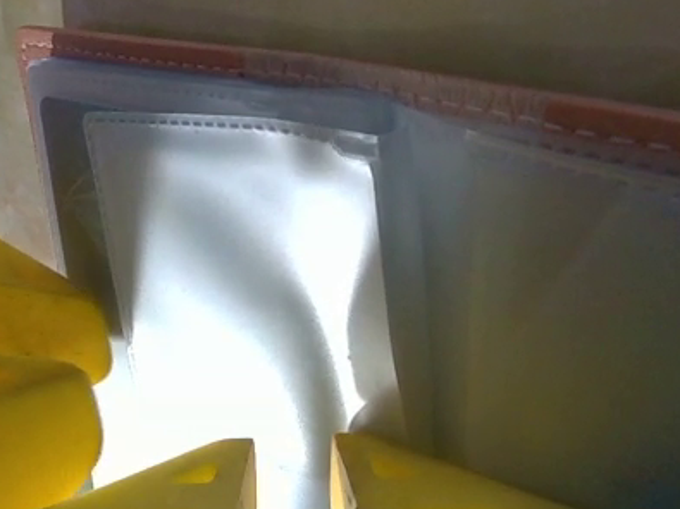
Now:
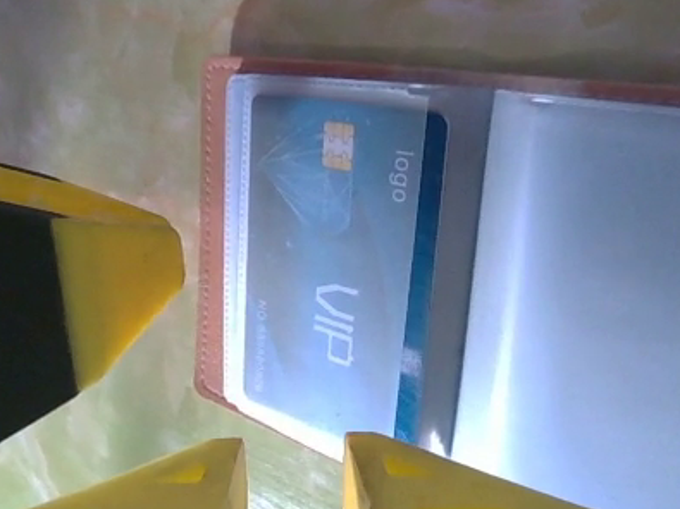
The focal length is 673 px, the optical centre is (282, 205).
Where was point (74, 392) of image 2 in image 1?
moved
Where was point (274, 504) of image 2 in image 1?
out of view
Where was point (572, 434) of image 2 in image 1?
out of view
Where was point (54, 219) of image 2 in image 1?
moved
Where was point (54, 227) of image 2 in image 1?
moved
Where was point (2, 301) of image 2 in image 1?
out of view
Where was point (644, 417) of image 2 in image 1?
out of view
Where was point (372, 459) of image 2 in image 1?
on the gripper
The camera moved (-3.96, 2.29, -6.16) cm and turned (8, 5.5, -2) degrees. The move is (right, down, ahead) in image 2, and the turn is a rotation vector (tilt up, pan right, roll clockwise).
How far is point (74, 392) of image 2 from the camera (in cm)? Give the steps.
In image 1: it moved, so can't triangulate
Depth ≈ 12.9 cm
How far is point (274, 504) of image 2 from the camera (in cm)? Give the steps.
In image 1: out of view, so can't triangulate
Depth ≈ 20.6 cm
